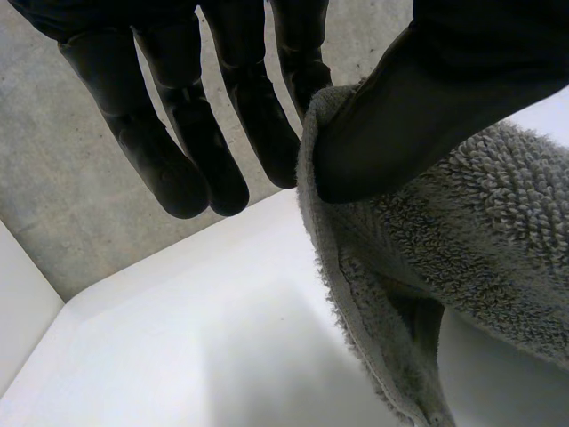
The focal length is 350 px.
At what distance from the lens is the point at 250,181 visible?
2.154ft

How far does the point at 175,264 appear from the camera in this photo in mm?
533

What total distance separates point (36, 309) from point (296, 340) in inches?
18.34

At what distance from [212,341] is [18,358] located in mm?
321

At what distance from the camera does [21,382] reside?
39.2cm

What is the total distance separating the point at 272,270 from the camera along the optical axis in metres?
0.39

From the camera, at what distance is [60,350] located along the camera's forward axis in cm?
42.4

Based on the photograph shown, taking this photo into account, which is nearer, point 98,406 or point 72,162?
point 98,406

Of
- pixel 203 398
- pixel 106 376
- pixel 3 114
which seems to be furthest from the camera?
pixel 3 114

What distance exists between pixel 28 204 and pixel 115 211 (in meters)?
0.13

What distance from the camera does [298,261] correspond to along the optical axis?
1.253ft

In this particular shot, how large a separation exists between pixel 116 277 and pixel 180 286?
0.708 feet

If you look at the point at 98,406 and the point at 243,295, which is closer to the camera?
the point at 98,406

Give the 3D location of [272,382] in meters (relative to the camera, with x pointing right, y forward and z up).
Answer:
(-0.009, 0.241, -0.116)

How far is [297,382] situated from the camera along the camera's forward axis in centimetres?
23.3

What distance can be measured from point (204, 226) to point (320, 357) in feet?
1.47

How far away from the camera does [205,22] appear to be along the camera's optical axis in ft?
1.87

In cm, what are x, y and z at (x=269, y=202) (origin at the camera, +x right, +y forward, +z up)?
(-2.8, 63.3, 2.6)

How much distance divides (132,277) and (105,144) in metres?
0.23

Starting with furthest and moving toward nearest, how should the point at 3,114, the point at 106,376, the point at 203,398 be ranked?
the point at 3,114
the point at 106,376
the point at 203,398

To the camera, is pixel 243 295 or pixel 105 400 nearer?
pixel 105 400

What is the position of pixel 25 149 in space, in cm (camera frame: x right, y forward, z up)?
(-41.2, 54.8, 10.6)

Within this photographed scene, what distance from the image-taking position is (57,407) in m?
0.32
